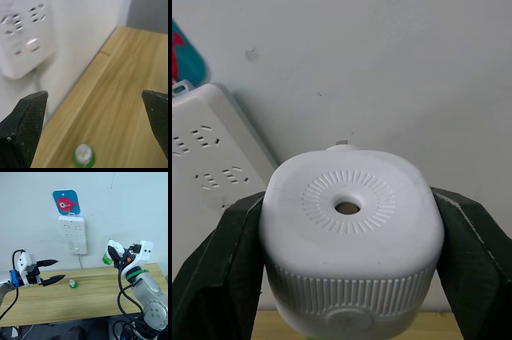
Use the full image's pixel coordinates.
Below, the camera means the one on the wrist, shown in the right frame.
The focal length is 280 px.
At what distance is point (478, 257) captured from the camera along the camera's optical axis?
66mm

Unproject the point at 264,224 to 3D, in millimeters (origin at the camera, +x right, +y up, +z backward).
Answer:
(-23, -16, -80)

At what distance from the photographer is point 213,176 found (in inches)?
9.77

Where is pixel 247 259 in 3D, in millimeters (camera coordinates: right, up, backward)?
(-24, -23, -70)

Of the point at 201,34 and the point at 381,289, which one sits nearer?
the point at 381,289

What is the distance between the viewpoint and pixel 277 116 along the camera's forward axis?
0.777 feet

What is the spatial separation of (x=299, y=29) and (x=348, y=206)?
14.7cm

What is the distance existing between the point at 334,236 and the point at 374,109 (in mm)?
157

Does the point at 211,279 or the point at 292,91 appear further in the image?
the point at 292,91

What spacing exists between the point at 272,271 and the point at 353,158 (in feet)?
0.162

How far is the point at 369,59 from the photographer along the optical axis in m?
0.194

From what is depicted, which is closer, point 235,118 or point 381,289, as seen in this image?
point 381,289

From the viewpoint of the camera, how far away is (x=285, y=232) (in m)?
0.077

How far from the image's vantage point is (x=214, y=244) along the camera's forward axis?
64 mm

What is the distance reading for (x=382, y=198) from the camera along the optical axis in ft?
0.299

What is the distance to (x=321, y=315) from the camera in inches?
2.98

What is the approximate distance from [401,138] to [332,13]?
107 millimetres
